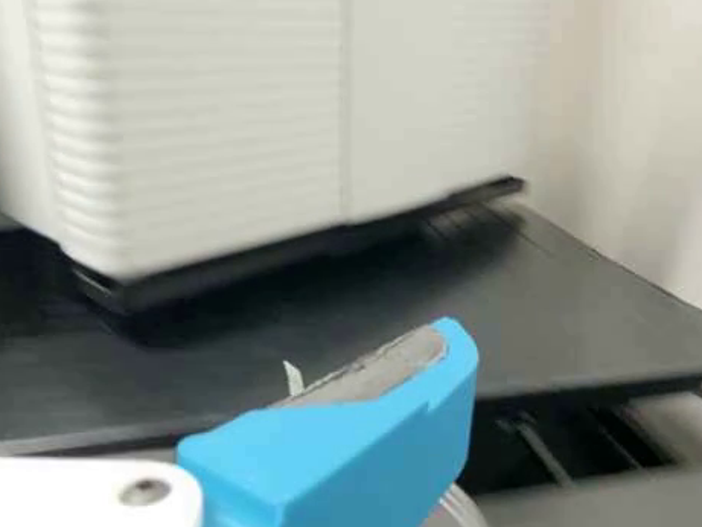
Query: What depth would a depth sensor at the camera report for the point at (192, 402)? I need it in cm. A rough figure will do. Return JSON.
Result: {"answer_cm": 25}
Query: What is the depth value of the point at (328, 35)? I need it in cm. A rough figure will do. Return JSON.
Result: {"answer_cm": 30}
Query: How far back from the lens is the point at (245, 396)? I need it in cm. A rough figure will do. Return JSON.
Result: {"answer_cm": 26}
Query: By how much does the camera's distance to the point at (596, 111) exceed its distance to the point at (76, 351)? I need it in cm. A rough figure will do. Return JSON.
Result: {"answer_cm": 17}
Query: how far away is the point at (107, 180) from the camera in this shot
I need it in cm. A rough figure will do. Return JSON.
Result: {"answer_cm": 25}
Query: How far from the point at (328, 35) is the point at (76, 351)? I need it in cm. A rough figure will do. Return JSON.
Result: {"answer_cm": 18}
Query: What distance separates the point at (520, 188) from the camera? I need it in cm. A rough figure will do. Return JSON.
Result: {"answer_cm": 47}
